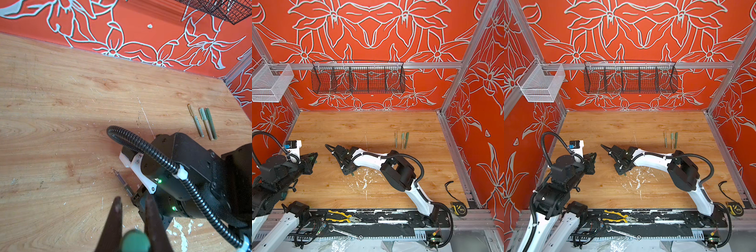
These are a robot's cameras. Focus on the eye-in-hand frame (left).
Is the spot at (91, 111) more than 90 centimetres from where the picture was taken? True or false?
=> false
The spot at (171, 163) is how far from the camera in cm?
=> roughly 15.0 centimetres
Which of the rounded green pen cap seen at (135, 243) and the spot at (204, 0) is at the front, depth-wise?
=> the rounded green pen cap seen at (135, 243)
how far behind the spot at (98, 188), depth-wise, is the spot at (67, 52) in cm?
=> roughly 19.5 centimetres
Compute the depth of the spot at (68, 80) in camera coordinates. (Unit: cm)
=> roughly 48.0 centimetres
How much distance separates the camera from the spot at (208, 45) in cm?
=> roughly 68.0 centimetres
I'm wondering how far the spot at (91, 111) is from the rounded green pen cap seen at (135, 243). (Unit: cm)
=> roughly 40.6 centimetres
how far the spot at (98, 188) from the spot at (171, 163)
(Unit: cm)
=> roughly 24.4 centimetres
